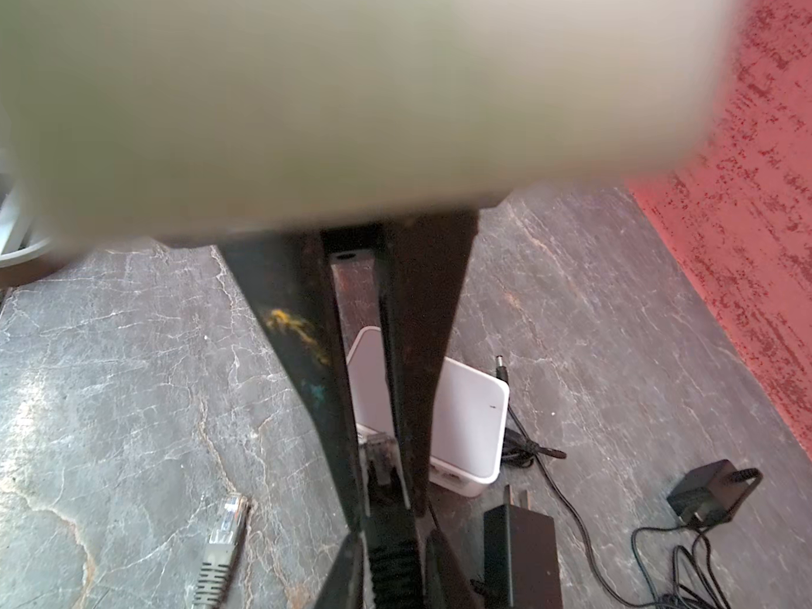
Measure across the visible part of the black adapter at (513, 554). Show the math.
Physical span ≈ 4.0 cm
Endpoints: (484, 558), (556, 550)
Span in the image = sqrt((556 - 484)^2 + (558 - 550)^2) = 72 px
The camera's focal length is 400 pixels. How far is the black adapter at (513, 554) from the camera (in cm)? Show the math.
Depth = focal length * physical span / span in the image = 400 * 4.0 / 72 = 22.2 cm
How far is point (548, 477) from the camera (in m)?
0.277
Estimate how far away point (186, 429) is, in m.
0.208
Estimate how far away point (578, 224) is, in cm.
51.2
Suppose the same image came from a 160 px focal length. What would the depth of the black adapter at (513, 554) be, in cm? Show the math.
Depth = focal length * physical span / span in the image = 160 * 4.0 / 72 = 8.9 cm
